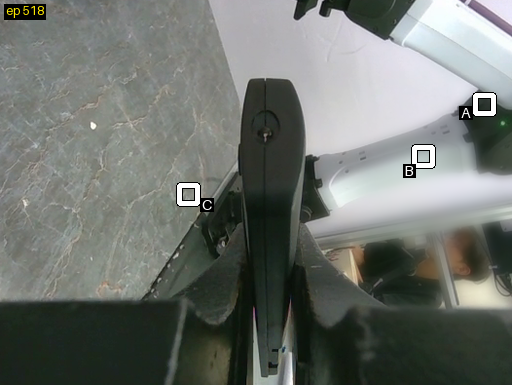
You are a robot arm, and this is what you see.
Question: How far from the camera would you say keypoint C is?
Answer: roughly 0.470 metres

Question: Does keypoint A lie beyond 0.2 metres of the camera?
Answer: yes

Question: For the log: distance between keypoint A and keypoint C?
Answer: roughly 0.368 metres

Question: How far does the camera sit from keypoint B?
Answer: roughly 0.446 metres

